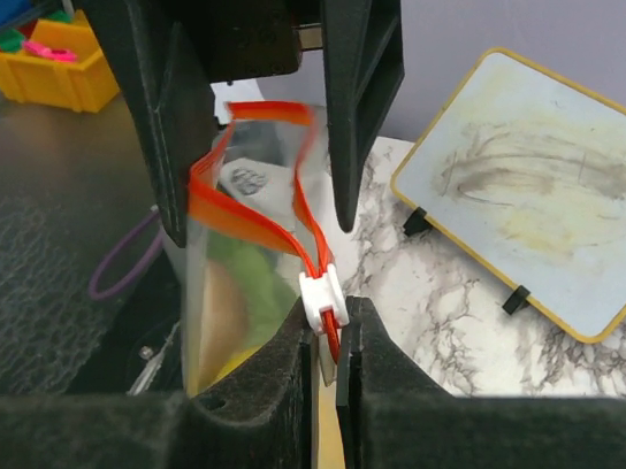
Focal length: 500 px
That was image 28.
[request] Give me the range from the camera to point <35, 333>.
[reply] Approx. 49.2cm
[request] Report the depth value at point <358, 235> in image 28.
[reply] Approx. 59.2cm
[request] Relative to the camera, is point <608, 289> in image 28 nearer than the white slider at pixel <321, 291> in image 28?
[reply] No
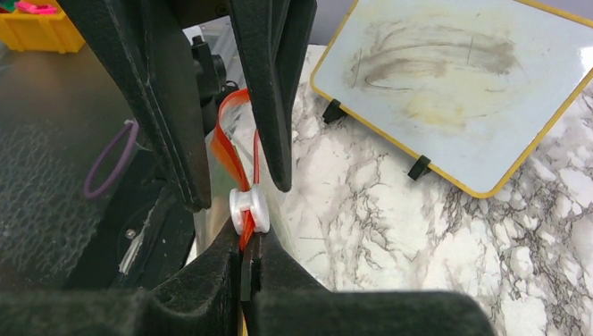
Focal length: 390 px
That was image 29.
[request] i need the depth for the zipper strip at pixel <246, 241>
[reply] Approx. 11.5cm
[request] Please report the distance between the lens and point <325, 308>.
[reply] Approx. 3.3cm
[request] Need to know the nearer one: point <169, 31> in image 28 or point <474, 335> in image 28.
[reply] Point <169, 31> in image 28
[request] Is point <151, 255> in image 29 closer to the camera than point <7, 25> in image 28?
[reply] Yes
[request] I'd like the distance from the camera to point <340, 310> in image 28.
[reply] Approx. 12.2cm
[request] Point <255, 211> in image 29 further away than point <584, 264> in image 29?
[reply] No
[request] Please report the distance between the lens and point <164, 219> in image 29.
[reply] Approx. 47.0cm
